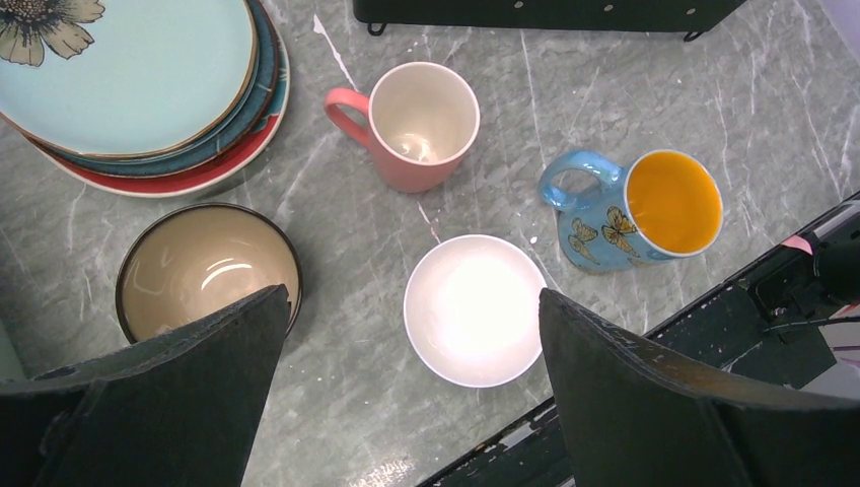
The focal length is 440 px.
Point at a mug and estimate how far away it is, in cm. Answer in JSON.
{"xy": [419, 111], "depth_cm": 37.4}
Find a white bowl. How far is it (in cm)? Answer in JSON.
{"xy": [476, 284], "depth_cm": 37.2}
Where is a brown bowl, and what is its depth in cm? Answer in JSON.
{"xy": [213, 253], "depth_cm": 34.1}
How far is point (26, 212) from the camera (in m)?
0.351
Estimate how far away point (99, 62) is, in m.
0.346
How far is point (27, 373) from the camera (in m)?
0.331
